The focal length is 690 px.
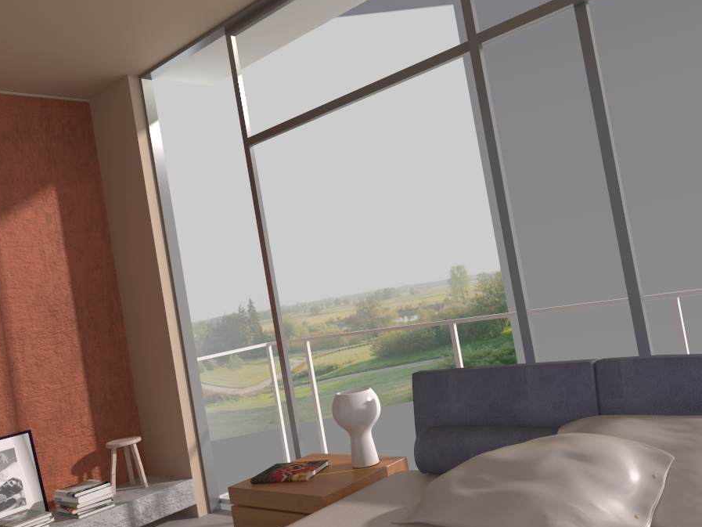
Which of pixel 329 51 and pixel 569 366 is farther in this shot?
pixel 329 51

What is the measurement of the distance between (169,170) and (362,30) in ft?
25.5

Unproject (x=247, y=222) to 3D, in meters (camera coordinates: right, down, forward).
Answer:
(-3.25, -1.28, 21.86)

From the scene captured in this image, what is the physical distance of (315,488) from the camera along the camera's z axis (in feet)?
9.58

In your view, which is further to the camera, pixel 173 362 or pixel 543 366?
pixel 173 362

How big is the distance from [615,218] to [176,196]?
19949 mm

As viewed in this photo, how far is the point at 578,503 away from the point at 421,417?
115 centimetres

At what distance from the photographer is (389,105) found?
22.8m

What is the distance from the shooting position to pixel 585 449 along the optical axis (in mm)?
2062

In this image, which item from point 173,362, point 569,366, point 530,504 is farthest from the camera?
point 173,362

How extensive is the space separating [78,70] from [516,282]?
11.0 ft

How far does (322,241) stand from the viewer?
22.1 meters

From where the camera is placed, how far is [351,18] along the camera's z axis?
2280 cm

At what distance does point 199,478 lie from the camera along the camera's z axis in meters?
4.86

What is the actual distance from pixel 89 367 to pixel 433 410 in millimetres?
3037

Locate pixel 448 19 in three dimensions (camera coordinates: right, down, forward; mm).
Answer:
(3271, -8137, 23261)

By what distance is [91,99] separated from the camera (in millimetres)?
5319

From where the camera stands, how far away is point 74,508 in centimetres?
429

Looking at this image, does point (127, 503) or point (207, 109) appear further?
point (207, 109)

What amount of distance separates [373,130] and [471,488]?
21091 millimetres

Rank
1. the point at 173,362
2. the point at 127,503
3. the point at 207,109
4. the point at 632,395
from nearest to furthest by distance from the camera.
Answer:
the point at 632,395 < the point at 127,503 < the point at 173,362 < the point at 207,109

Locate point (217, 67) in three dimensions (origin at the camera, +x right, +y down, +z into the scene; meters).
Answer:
(-0.98, -1.44, 5.13)

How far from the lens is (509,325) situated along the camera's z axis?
22821 millimetres
